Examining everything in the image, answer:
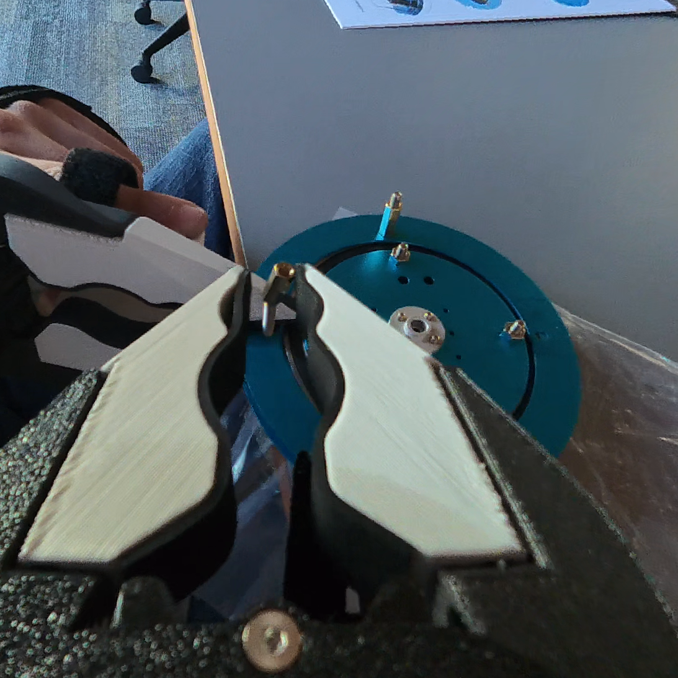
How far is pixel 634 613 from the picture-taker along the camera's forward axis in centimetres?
6.4

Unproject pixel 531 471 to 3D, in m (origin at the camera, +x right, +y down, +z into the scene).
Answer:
(0.028, 0.019, 0.080)

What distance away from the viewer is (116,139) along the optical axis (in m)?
0.231

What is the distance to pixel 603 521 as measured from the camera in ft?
0.241

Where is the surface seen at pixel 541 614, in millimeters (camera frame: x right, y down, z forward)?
(22, 31, 62)

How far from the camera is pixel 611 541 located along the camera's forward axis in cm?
7.1

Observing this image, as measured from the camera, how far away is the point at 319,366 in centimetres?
10.5

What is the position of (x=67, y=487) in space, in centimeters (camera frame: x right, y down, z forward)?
(-4.0, 2.1, 6.8)

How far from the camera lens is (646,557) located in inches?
7.19

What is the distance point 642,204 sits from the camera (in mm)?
290

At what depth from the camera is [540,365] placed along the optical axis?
0.573 ft

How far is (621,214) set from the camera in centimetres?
28.3
